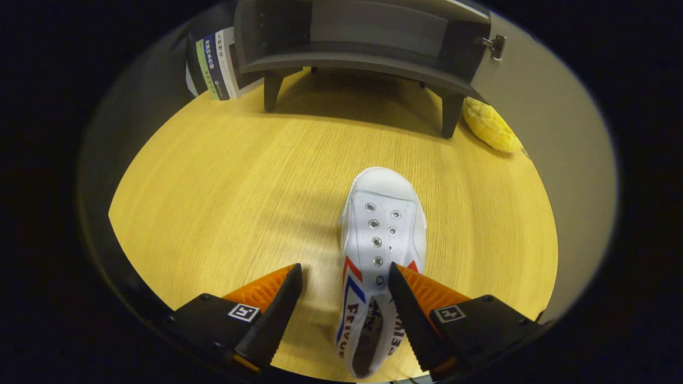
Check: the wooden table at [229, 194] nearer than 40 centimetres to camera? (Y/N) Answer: Y.
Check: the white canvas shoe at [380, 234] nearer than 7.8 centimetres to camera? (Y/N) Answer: N.
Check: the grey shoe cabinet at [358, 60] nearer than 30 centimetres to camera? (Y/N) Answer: Y.
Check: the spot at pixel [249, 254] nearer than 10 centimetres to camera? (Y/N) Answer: N.
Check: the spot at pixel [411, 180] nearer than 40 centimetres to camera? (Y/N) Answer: Y.
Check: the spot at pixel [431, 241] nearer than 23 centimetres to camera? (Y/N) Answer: Y.
